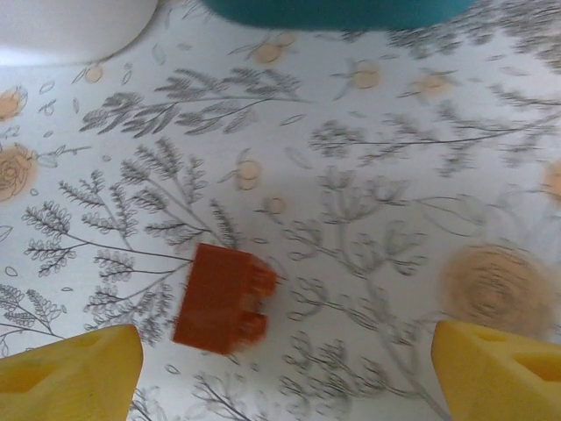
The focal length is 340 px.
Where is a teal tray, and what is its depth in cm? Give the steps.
Position in the image: (349, 15)
Edges: (221, 15), (455, 15)
Apparent size = 455 - 221 = 234 px
Real size ~ 10.2 cm
Distance from the camera = focal length * real size / apparent size = 340 * 10.2 / 234 = 14.8 cm
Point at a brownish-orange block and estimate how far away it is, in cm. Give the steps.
Position in the image: (221, 320)
Edges: (214, 351), (241, 252)
Apparent size = sqrt((241 - 214)**2 + (351 - 252)**2) = 103 px
Real size ~ 3.1 cm
Distance from the camera = focal length * real size / apparent size = 340 * 3.1 / 103 = 10.2 cm
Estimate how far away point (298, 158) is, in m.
0.148
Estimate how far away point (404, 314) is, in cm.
12.7
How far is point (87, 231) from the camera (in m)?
0.151
